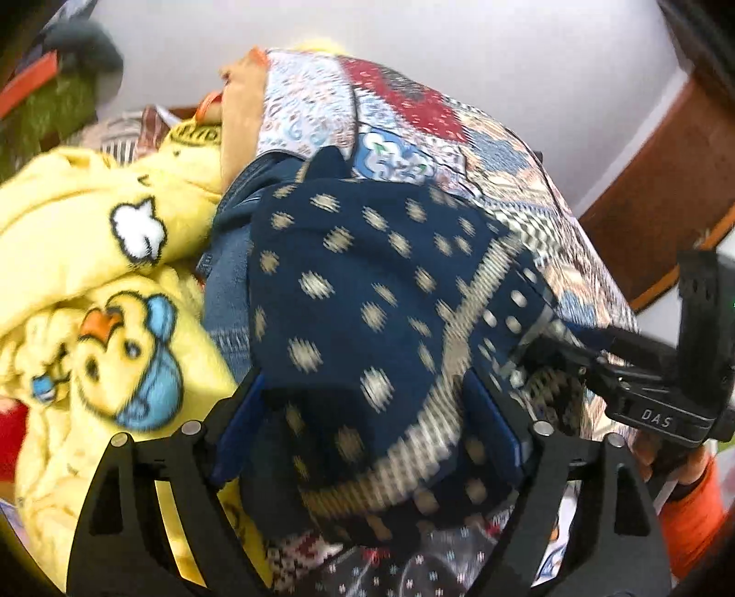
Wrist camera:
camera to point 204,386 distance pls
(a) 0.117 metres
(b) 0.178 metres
a
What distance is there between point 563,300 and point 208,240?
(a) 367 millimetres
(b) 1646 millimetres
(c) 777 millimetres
a
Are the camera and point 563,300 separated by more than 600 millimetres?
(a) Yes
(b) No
b
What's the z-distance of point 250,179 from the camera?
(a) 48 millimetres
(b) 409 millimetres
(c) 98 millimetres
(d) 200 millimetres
d
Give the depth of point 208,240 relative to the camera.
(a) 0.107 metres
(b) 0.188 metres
b
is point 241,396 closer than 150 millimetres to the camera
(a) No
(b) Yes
b
